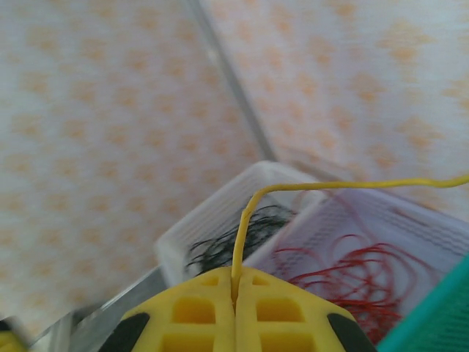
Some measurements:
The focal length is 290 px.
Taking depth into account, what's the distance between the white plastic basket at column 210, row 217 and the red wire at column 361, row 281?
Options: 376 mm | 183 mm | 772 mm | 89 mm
376 mm

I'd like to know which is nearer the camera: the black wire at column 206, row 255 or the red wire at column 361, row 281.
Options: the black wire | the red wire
the red wire

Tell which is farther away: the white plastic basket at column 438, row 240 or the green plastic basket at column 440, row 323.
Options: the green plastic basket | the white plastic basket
the white plastic basket

